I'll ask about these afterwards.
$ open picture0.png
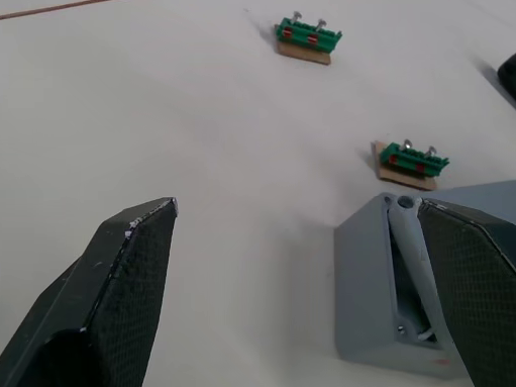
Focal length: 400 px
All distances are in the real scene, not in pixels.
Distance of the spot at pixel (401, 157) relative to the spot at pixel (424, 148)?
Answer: 4.8 centimetres
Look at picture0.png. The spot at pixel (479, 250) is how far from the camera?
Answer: 7.5 centimetres
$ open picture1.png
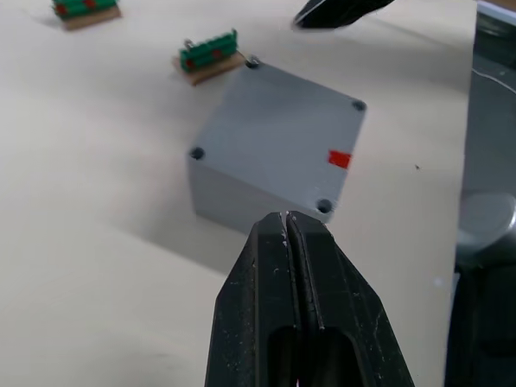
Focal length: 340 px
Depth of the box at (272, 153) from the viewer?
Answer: 16.3 centimetres
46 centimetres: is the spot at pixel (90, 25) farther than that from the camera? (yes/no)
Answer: no
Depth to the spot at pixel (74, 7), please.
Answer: 25.1 centimetres
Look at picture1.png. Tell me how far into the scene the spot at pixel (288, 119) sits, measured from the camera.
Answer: 17.4 centimetres
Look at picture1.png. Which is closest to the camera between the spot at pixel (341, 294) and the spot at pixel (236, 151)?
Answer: the spot at pixel (341, 294)
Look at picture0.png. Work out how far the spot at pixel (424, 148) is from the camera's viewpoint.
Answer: 29.1 centimetres
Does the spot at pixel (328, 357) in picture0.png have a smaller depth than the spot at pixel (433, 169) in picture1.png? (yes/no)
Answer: yes
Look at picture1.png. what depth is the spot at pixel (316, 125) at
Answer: 17.5 centimetres
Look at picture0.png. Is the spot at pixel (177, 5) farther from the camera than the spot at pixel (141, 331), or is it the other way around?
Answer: the spot at pixel (177, 5)
